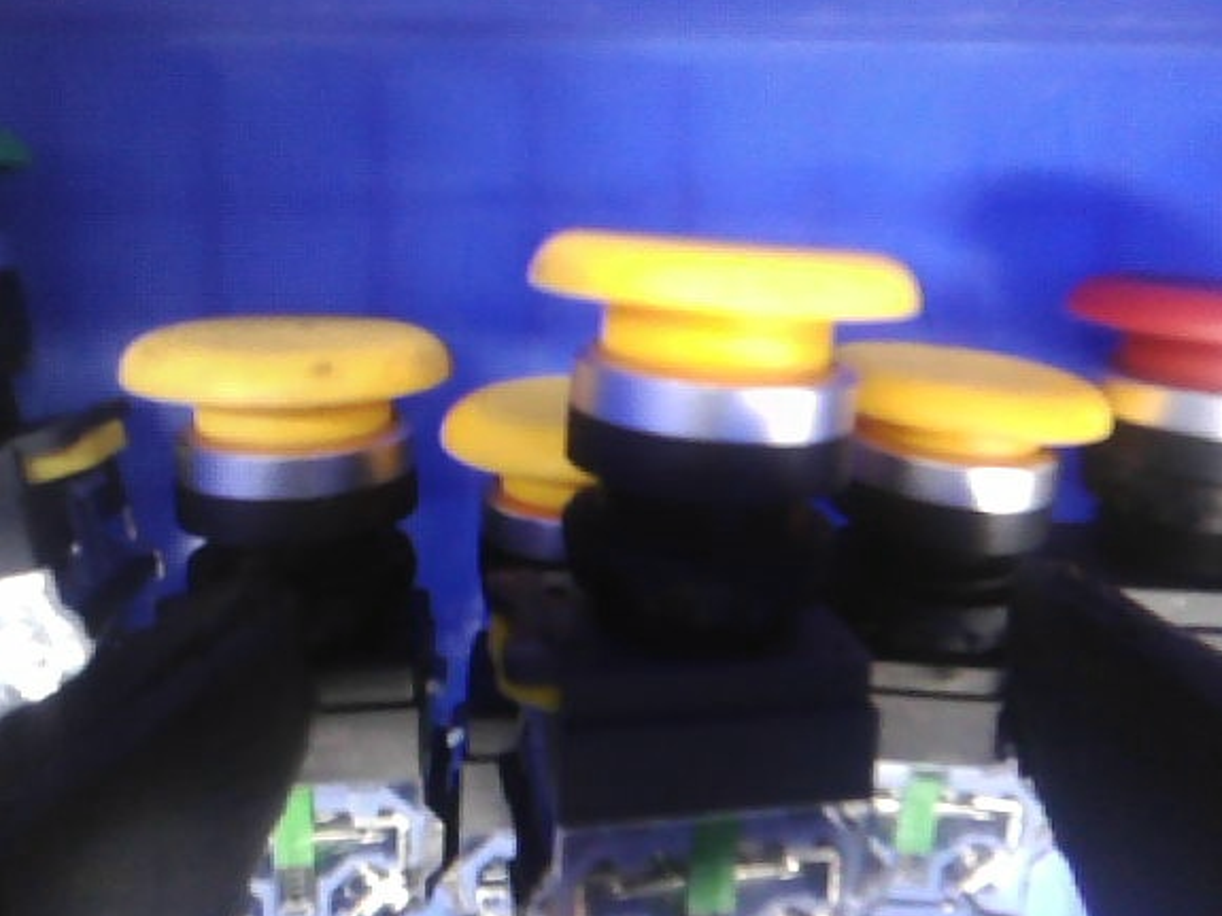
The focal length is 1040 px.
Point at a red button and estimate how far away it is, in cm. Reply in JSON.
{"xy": [1212, 338], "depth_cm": 12.5}
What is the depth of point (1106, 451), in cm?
13.7
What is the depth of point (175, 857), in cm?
7.7
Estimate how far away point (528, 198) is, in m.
0.151
